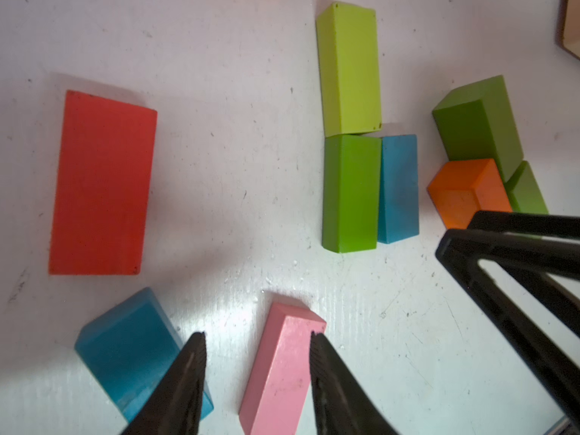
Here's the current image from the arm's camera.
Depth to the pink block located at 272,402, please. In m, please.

about 0.128 m

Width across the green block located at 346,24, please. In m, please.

about 0.032 m

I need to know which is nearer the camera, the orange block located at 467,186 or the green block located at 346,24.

the green block

